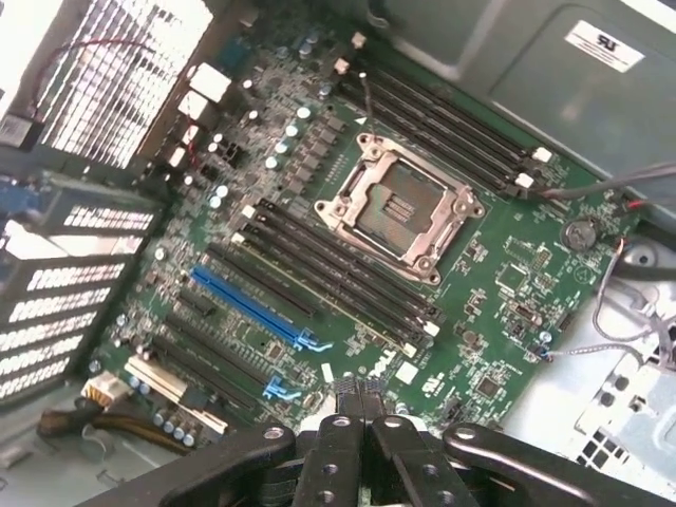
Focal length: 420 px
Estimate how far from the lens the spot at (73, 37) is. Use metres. 0.180 m
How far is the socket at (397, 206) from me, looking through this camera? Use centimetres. 29.0 cm
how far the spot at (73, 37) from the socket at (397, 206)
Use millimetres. 202 mm
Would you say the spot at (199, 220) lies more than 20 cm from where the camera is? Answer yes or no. yes
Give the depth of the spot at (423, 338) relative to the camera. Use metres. 0.275 m
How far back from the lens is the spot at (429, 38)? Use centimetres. 26.0 cm
